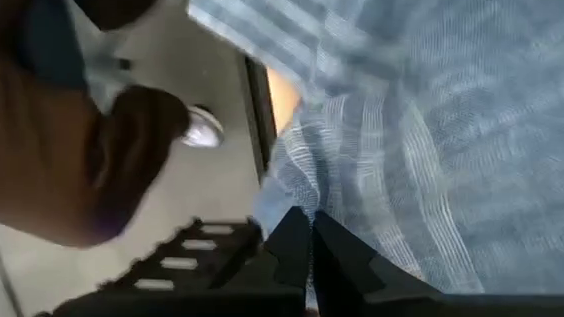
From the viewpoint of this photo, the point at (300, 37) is 183 mm away.
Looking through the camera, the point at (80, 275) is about 1497 mm away.
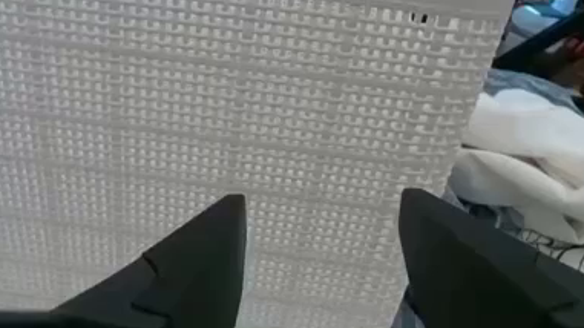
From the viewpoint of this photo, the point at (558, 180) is 313 mm away.
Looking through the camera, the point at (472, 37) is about 143 mm away.
